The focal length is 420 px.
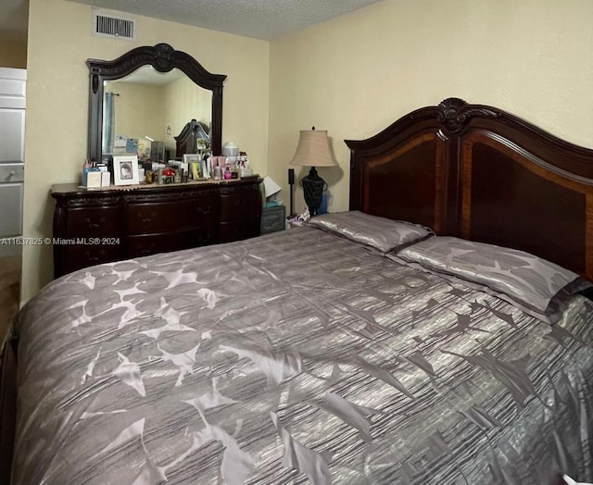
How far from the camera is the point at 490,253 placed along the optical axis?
6.68 feet

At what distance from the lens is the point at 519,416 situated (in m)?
1.13

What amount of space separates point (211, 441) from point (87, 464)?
25 cm

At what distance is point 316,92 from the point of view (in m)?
3.65

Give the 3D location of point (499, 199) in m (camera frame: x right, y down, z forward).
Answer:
(1.11, -0.23, 2.30)

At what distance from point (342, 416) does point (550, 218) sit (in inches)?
65.7

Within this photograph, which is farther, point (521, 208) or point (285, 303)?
point (521, 208)

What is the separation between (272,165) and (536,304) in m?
3.07

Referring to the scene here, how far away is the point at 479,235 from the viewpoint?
2.41 meters

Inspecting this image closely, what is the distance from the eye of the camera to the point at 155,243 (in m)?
3.27

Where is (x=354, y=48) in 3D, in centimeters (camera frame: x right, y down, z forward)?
(44, -149, 325)

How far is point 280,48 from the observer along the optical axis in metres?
4.05

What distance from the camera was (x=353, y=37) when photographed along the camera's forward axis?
3.25 metres

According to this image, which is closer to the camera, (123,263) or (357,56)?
(123,263)

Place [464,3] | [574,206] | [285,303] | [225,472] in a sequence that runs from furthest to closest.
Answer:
[464,3], [574,206], [285,303], [225,472]

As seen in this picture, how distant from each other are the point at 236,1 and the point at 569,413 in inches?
123

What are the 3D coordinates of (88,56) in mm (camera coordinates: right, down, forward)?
(-1599, -1428, 3248)

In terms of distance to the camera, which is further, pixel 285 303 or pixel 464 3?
pixel 464 3

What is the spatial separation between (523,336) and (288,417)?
0.95 metres

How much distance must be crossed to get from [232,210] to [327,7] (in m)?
1.74

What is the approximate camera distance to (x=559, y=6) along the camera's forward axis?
6.88ft

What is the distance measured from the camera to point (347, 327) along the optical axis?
1.48 m

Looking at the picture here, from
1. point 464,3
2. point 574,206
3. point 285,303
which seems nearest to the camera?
point 285,303
